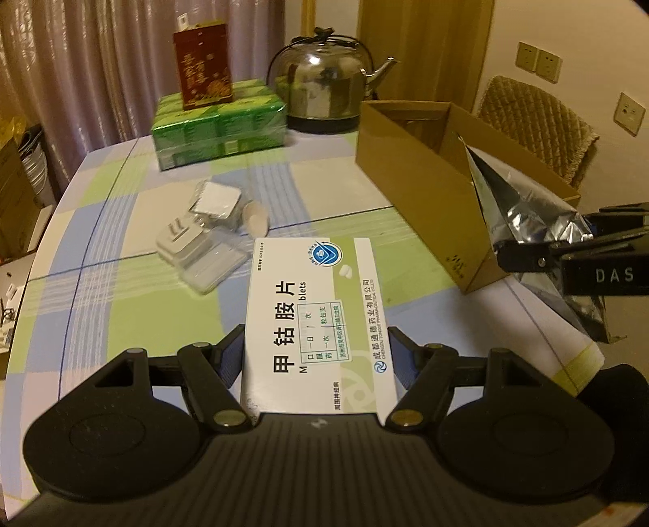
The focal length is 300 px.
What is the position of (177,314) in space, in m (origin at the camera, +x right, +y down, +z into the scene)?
(-0.162, 0.062, 0.314)

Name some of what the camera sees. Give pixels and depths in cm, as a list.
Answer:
- steel kettle [325, 81]: 57.6 cm
- white plug adapter [183, 243]: 35.7 cm
- cardboard box [418, 191]: 38.8 cm
- red carton [203, 65]: 44.9 cm
- green wrapped pack [219, 122]: 49.8 cm

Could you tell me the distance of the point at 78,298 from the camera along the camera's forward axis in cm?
31.2

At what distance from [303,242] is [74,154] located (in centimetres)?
168.4

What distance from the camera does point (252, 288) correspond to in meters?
0.151

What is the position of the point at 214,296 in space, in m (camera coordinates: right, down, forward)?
(-0.122, 0.042, 0.336)

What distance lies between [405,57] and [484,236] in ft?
2.300

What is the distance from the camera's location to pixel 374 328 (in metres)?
0.141

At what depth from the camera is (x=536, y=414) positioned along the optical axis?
51mm

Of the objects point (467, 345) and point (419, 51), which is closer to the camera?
point (467, 345)

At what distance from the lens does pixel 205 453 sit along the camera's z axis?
0.048m

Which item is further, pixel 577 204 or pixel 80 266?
pixel 80 266

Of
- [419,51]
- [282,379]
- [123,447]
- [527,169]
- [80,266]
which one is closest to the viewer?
[123,447]

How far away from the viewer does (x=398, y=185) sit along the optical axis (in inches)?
17.03

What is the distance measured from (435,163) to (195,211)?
12.76 inches

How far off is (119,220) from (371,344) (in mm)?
467

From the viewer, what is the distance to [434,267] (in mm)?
380

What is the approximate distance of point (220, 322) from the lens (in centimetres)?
31.1
